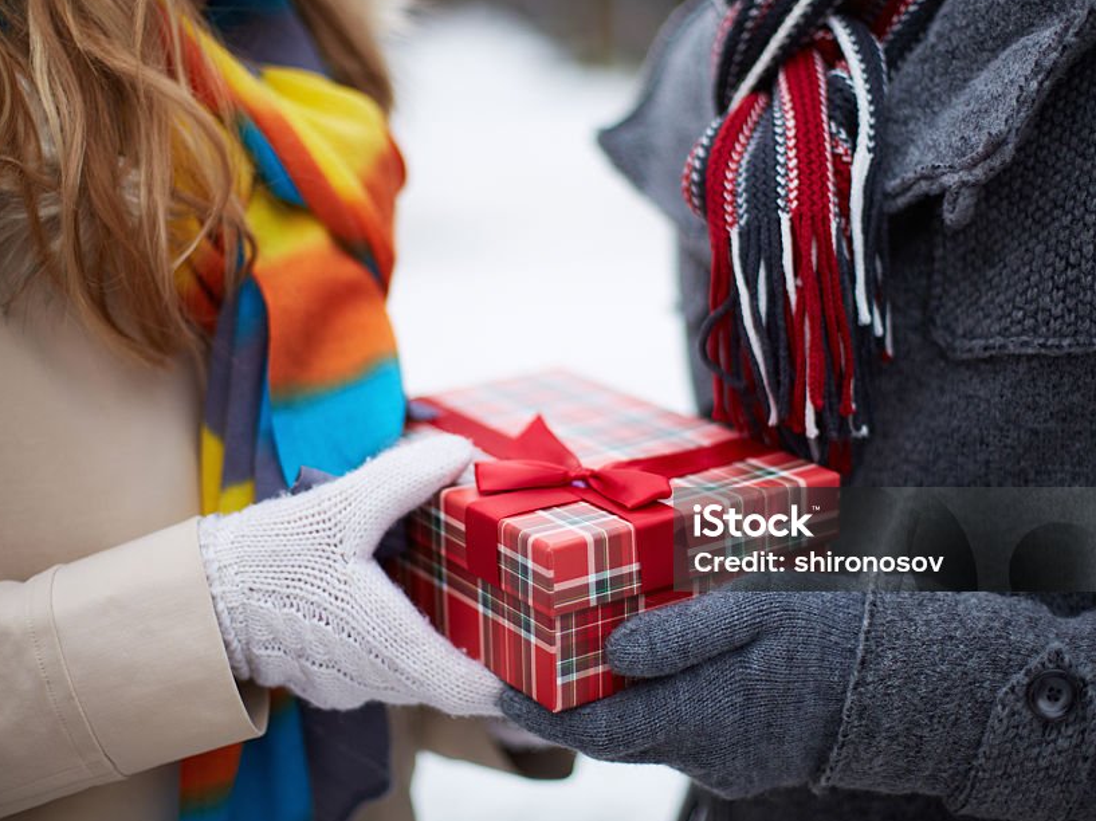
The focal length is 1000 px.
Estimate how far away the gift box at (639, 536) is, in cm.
68.8
